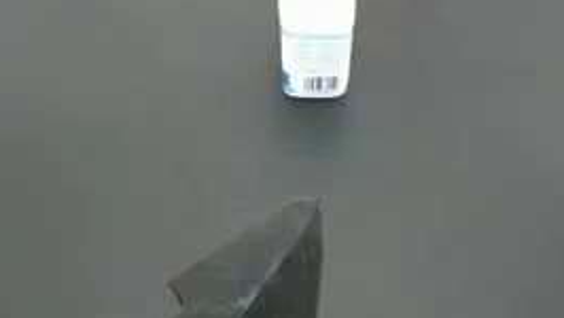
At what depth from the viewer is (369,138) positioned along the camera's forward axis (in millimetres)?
380

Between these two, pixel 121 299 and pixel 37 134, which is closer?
pixel 121 299

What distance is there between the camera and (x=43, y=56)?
41.4 cm

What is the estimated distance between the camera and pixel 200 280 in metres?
0.078

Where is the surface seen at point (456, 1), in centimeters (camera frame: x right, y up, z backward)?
(11.4, 10.3, -43.1)

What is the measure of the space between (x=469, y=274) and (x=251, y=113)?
0.148 m

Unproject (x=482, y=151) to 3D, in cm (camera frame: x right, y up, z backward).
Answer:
(11.2, 0.4, -37.3)

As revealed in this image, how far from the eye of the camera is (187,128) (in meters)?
0.386

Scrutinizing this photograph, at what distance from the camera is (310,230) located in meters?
0.095

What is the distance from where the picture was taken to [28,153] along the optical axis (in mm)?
381

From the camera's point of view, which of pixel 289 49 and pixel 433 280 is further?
pixel 289 49

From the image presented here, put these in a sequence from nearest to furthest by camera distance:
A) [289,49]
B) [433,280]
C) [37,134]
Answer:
[433,280], [289,49], [37,134]

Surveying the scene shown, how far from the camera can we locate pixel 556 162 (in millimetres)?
368

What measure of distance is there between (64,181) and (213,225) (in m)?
0.079

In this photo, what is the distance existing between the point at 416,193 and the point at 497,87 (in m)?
0.089

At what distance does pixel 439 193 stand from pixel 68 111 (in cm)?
20.5

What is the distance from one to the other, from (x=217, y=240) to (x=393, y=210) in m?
0.090

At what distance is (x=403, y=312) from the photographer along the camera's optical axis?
1.081 feet

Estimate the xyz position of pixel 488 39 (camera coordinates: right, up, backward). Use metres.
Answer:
(0.130, 0.075, -0.414)

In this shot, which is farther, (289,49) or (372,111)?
(372,111)

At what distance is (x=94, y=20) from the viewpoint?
426mm

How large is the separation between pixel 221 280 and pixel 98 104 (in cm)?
33.4

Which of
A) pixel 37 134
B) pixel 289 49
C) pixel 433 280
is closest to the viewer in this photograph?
pixel 433 280
